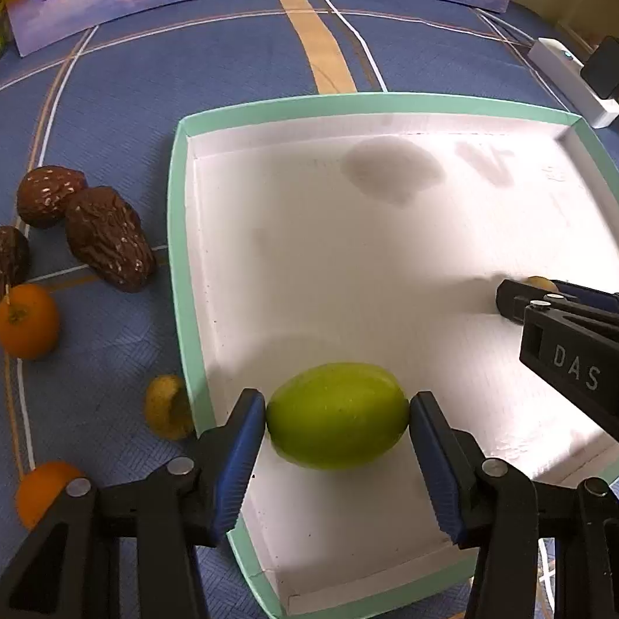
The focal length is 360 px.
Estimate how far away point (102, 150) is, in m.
0.17
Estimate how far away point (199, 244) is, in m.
0.16
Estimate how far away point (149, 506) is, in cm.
6.1
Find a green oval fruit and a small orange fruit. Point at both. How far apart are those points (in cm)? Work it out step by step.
Green oval fruit: at (334, 415), depth ≈ 10.8 cm
Small orange fruit: at (27, 315), depth ≈ 11.3 cm
Offset in the image plane ≈ 13.6 cm
Depth offset = 11.3 − 10.8 = 0.5 cm
Distance = √(offset in the image plane² + depth offset²) = √(13.6² + 0.5²) = 13.6 cm
